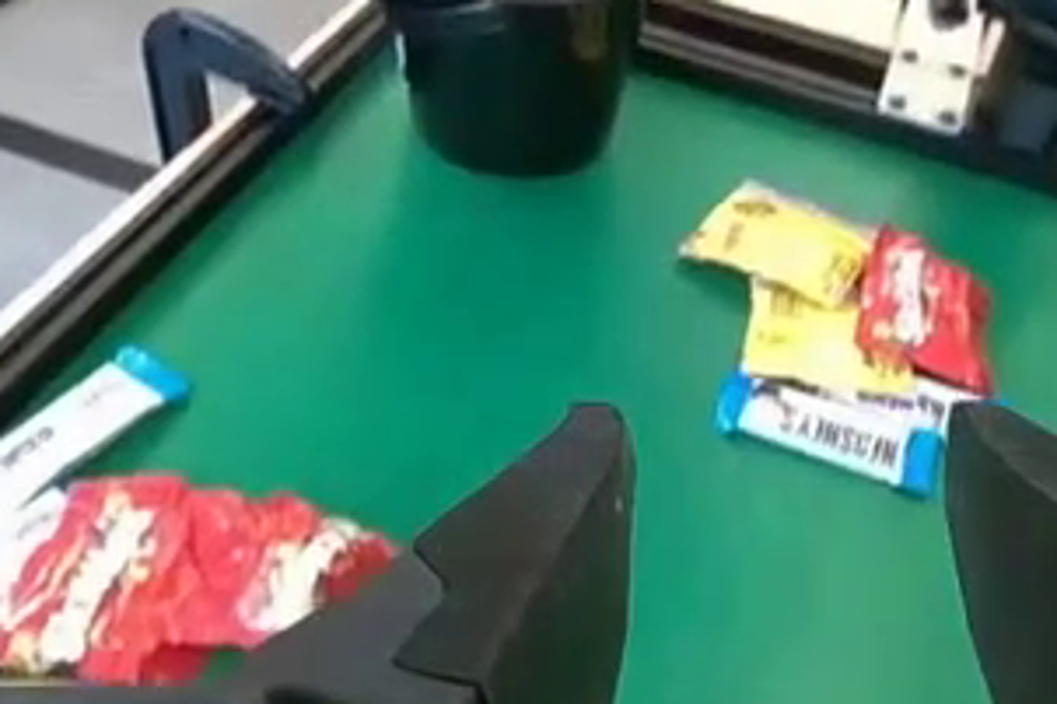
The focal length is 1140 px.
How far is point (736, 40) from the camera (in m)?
0.70
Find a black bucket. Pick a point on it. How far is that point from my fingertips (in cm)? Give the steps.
Where the fingertips would meet: at (805, 461), depth ≈ 11.0 cm
Black bucket: at (509, 19), depth ≈ 50.8 cm
Ahead = object depth - fingertip depth = 50.8 - 11.0 = 39.8 cm
Right of the fingertips ≈ -9.6 cm
Down from the fingertips ≈ -12.8 cm
Straight-line distance = √(ahead² + right² + down²) = √(39.8² + (-9.6)² + (-12.8)²) = 42.9 cm
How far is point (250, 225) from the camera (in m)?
0.54
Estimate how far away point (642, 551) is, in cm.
44.0
